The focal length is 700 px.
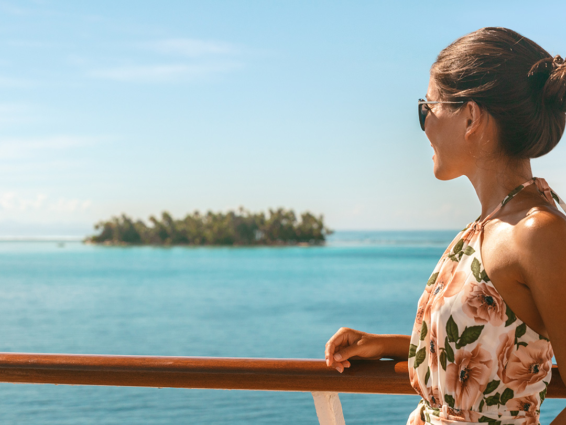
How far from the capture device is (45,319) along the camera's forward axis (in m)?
40.3

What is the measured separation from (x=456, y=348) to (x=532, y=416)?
0.16 metres

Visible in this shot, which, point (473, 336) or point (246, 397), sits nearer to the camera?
point (473, 336)

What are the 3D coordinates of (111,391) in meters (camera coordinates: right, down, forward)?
(-5.84, 6.09, 23.29)

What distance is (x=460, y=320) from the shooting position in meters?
1.08

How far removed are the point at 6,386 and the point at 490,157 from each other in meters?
27.2

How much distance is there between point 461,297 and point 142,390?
22.9 m

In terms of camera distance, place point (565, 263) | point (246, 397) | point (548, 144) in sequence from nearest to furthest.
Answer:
point (565, 263) < point (548, 144) < point (246, 397)

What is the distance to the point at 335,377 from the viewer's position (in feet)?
4.33

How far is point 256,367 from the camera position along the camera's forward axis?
135cm

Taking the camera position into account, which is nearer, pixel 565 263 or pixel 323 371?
pixel 565 263

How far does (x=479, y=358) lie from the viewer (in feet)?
3.54

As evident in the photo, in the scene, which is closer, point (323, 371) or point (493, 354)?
point (493, 354)

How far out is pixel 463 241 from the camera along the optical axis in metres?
1.16

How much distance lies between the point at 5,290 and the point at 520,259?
197ft

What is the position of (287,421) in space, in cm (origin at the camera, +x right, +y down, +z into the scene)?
(11, 563, 1878)

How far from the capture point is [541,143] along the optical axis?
1.13 meters

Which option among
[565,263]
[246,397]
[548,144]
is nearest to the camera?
[565,263]

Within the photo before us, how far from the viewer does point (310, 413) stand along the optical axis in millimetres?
19720

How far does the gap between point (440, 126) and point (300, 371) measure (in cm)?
52

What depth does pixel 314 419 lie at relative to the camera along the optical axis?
20.5 metres

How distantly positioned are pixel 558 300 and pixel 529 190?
206 mm

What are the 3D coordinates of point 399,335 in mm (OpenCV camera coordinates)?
(213, 226, 1302)
